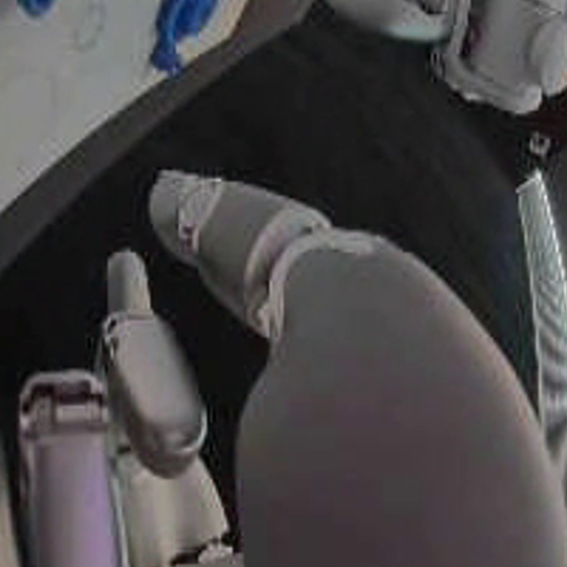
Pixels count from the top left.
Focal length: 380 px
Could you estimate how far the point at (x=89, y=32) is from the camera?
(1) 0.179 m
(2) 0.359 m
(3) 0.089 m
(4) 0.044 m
1
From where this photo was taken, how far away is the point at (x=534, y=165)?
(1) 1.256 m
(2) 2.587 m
2
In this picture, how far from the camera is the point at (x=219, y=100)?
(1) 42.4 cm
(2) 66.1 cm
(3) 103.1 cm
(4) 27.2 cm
3
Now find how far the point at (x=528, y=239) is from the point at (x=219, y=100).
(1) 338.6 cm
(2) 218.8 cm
2
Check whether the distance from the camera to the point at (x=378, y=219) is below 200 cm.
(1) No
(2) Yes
2
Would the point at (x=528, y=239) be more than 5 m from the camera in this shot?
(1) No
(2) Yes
1
